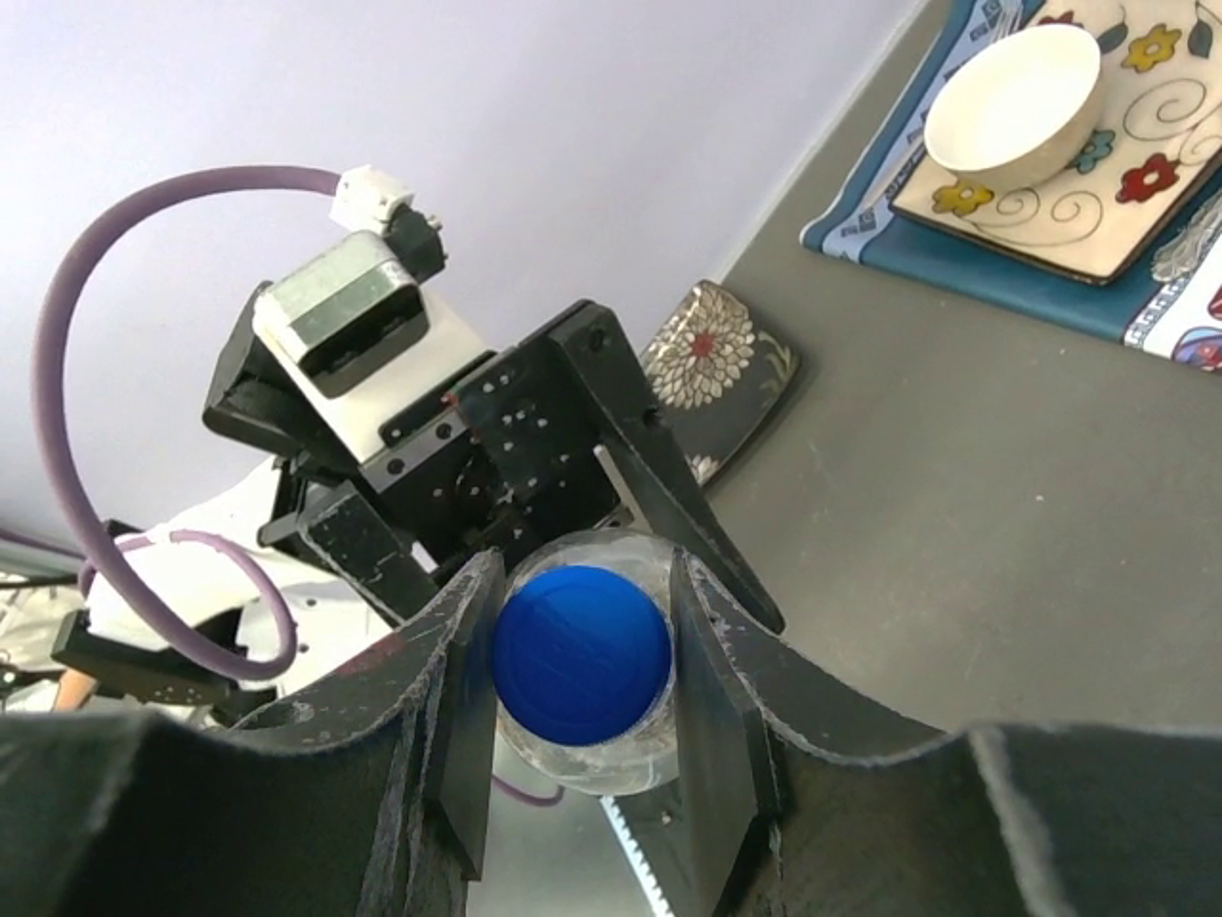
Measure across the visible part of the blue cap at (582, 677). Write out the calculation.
Physical size ≈ 2.8 cm
Edges: (582, 566), (582, 744)
Size in the image = 744 - 566 = 178 px
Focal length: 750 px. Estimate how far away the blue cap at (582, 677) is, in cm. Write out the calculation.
Distance from the camera = focal length × physical size / size in the image = 750 × 2.8 / 178 = 11.8 cm
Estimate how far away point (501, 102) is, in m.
0.68
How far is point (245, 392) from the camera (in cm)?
28.3
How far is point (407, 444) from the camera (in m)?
0.25
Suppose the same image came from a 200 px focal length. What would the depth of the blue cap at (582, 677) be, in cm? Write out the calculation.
Distance from the camera = focal length × physical size / size in the image = 200 × 2.8 / 178 = 3.1 cm
